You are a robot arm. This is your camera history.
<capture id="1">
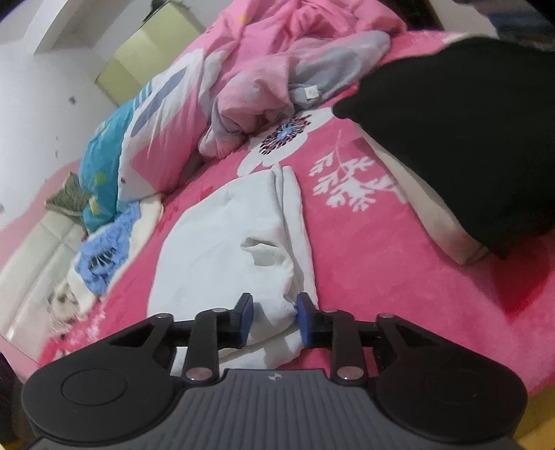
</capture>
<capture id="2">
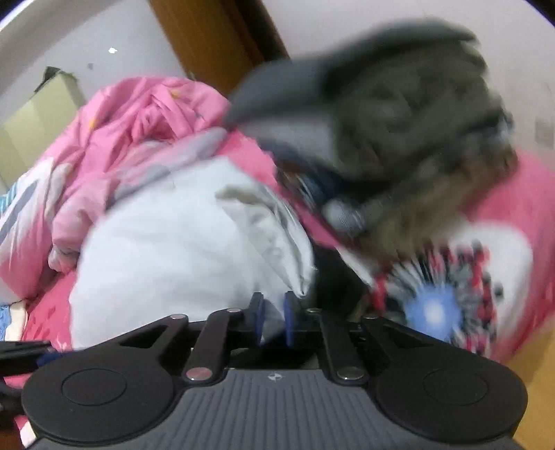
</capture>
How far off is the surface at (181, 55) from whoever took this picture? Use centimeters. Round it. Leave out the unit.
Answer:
158
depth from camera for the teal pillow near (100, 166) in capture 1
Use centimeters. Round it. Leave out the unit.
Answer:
70
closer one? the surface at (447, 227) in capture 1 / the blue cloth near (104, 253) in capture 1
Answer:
surface at (447, 227) in capture 1
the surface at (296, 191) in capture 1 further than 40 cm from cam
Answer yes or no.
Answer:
no
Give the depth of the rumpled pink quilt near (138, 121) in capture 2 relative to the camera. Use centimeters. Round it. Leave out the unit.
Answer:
73
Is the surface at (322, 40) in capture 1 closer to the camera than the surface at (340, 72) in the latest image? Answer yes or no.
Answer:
no
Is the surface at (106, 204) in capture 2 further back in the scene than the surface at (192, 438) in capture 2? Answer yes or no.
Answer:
yes
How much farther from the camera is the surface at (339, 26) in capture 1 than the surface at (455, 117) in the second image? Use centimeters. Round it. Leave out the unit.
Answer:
47
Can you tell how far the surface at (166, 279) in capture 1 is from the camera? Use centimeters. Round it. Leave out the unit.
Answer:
25
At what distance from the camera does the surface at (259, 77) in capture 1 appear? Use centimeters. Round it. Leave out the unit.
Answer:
47
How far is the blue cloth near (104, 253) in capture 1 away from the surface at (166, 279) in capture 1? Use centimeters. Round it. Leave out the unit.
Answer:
50
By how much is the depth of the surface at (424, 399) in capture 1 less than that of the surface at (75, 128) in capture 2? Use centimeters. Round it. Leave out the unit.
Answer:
57
